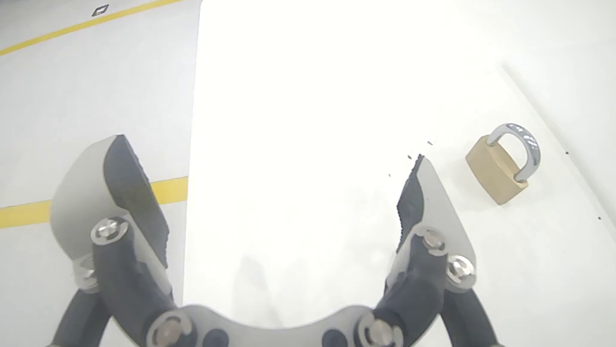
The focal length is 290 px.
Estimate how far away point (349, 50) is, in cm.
32.5
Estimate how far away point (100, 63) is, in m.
1.78
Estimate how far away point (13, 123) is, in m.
1.63
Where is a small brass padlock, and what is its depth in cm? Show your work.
Pixel: (496, 177)
Edges: (487, 135), (527, 186)
Span in pixels = √((527 − 487)² + (186 − 135)²) = 65 px
Physical span ≈ 4.7 cm
Distance from the camera = focal length × physical span / span in pixels = 290 × 4.7 / 65 = 21.0 cm
